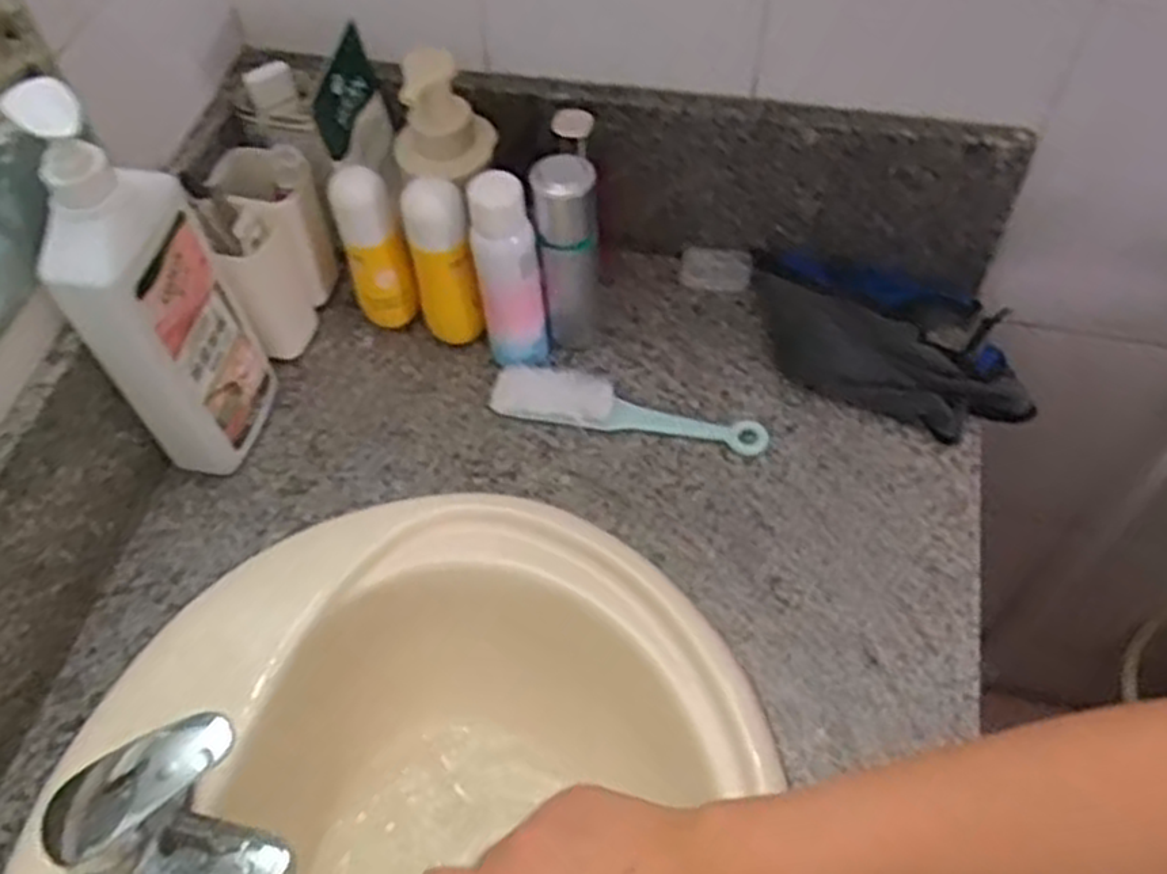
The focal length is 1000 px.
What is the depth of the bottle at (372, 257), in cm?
76.0
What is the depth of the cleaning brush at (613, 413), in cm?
74.5
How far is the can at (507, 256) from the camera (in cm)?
72.7
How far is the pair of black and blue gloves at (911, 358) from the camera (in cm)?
76.3
